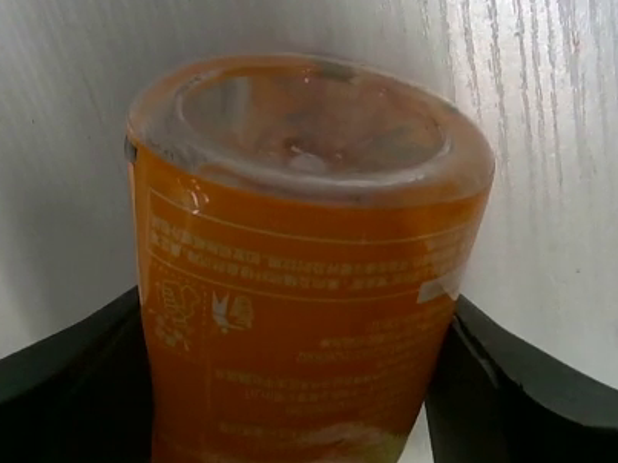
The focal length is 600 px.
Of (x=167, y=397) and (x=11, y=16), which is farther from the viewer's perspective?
(x=11, y=16)

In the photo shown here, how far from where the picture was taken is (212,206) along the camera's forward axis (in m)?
0.09

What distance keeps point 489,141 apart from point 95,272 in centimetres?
10.5

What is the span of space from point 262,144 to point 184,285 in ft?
0.09

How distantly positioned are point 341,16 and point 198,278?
0.229 feet

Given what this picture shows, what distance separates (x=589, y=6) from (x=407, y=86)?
4.2 cm

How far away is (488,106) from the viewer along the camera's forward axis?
0.443 ft

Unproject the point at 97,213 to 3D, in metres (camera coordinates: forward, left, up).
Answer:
(0.151, 0.053, 0.004)

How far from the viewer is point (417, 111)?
0.404ft

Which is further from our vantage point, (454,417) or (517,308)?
(517,308)

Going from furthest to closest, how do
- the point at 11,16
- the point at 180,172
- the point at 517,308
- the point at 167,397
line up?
1. the point at 517,308
2. the point at 11,16
3. the point at 167,397
4. the point at 180,172

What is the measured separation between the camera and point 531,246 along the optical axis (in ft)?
0.48

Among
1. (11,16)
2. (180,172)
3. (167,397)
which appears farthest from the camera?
(11,16)

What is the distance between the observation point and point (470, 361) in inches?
3.86

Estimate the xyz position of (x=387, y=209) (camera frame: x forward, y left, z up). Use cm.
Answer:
(8.7, -1.1, 0.3)

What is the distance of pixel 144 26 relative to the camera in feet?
0.43

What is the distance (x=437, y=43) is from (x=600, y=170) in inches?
1.95

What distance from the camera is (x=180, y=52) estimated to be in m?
0.13

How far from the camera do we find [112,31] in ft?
0.44

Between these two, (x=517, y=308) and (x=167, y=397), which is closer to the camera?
(x=167, y=397)

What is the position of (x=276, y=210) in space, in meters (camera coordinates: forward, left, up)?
(0.084, 0.004, 0.003)

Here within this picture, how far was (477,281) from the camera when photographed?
153 mm

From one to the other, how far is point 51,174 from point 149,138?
6.9 cm
